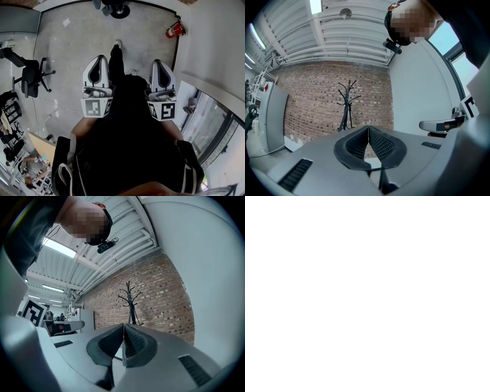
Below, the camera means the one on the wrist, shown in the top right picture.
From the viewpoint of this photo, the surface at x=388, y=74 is 1536mm away.
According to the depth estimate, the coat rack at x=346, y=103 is 809mm from the camera.
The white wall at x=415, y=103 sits 776mm from the camera.
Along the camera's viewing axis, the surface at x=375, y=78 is 1402mm out.
